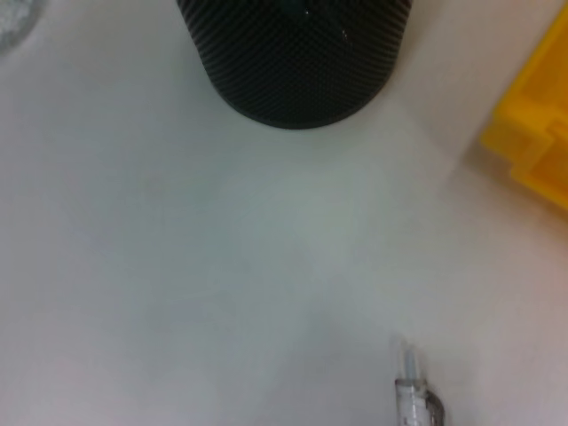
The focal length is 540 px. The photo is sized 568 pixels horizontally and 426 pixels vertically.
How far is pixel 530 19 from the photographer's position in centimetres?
21.1

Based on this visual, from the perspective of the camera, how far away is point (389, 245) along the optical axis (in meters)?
0.195

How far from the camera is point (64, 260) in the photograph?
0.201 meters

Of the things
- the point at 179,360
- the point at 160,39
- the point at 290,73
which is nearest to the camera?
the point at 290,73

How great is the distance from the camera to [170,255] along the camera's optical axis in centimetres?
19.9

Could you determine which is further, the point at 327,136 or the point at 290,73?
the point at 327,136

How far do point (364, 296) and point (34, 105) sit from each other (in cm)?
14.9

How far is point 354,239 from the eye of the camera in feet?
0.644

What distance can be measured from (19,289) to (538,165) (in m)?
0.182

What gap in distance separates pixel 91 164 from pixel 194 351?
3.23 inches

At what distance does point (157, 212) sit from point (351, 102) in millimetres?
83

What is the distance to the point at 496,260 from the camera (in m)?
0.192

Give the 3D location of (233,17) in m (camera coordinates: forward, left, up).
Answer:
(0.141, 0.015, 0.051)

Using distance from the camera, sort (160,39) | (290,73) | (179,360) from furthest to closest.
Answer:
(160,39) → (179,360) → (290,73)

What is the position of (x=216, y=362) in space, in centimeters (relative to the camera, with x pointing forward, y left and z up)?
(19.0, 2.6, -5.2)

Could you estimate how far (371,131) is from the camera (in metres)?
0.205

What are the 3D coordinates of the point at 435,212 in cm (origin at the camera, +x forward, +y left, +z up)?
(19.7, -5.3, 0.1)

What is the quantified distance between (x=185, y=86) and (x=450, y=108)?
0.103m

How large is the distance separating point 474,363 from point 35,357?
0.154 m

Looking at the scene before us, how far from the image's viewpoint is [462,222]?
0.641 feet

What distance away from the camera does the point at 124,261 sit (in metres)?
0.199

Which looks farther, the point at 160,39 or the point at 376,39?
the point at 160,39

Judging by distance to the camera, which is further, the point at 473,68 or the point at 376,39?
the point at 473,68
